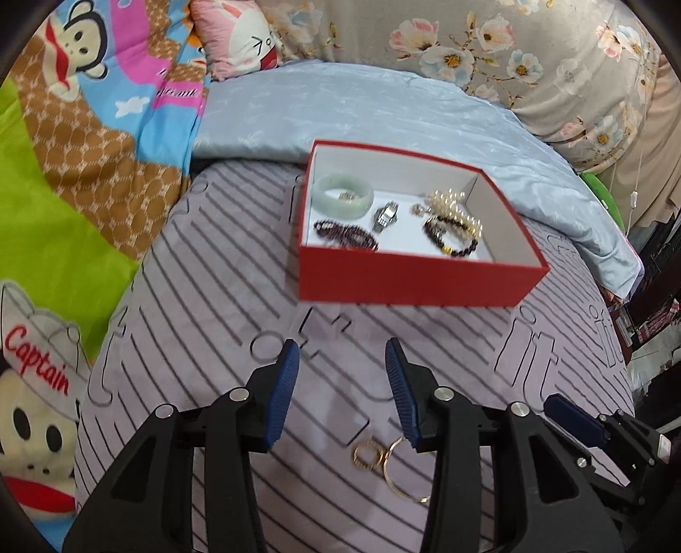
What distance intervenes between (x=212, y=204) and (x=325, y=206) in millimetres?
135

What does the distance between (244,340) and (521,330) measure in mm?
264

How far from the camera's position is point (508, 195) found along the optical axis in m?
0.34

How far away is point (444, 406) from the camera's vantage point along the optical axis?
0.07 meters

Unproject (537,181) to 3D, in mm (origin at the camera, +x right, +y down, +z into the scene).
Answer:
(430, -208, 425)

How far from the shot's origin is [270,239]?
0.25 metres

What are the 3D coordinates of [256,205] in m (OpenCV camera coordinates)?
(-0.095, -0.081, 0.280)

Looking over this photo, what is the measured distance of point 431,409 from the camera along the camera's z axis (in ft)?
0.24

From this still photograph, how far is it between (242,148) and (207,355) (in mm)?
278

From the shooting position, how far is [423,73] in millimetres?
788

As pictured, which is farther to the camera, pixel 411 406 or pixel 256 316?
pixel 256 316

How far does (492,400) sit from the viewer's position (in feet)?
0.58

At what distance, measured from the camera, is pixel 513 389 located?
0.18 m

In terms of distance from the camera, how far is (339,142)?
0.28 m

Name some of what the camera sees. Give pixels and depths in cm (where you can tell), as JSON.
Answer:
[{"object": "light blue quilt", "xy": [382, 115], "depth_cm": 45.1}, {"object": "red box", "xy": [419, 279], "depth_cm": 19.3}, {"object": "pale green bangle", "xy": [343, 197]}, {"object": "pearl string", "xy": [453, 209]}, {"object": "dark bead bracelet", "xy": [345, 233]}, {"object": "pink rabbit pillow", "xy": [238, 38]}]

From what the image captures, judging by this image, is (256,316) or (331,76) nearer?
(256,316)

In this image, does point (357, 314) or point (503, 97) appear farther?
point (503, 97)

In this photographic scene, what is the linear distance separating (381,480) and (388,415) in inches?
1.96
